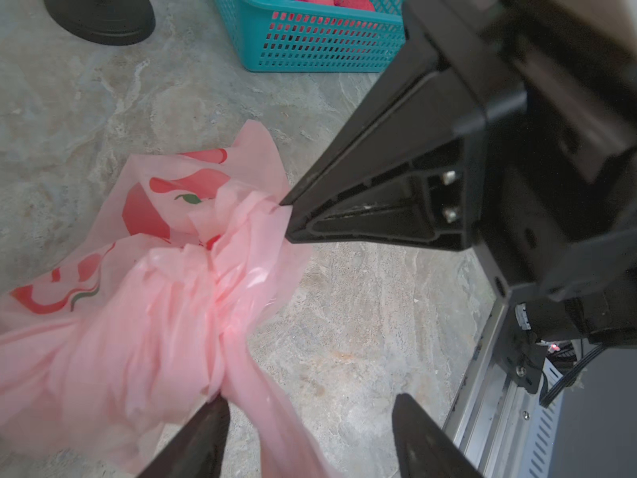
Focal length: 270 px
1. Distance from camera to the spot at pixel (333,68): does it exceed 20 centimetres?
yes
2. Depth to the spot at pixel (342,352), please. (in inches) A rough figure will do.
about 11 inches
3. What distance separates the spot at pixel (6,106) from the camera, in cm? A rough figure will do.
about 25 centimetres
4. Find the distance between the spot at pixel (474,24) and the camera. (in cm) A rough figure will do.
about 8 centimetres
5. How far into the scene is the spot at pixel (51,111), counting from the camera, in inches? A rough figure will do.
about 10 inches
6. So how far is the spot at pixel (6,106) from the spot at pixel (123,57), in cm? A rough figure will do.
about 12 centimetres
